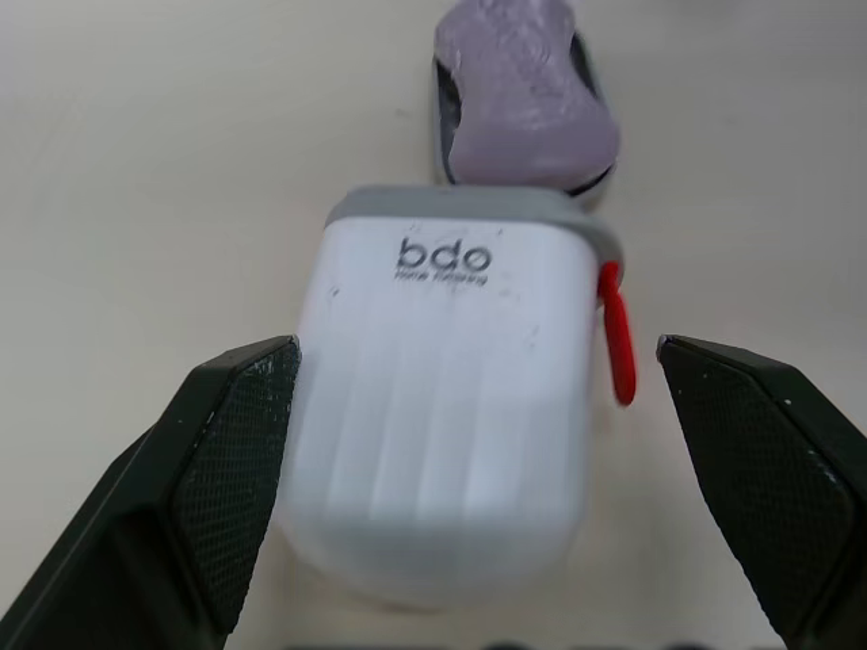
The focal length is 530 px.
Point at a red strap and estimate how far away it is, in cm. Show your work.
Location: (618, 339)
Opposite edges: (606, 264), (629, 404)
Apparent size = √((629 − 606)² + (404 − 264)²) = 142 px
Actual size ≈ 2.9 cm
Depth = focal length × actual size / apparent size = 530 × 2.9 / 142 = 10.8 cm
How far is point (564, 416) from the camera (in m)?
0.086
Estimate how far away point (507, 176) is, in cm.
13.4
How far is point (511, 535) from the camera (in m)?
0.078
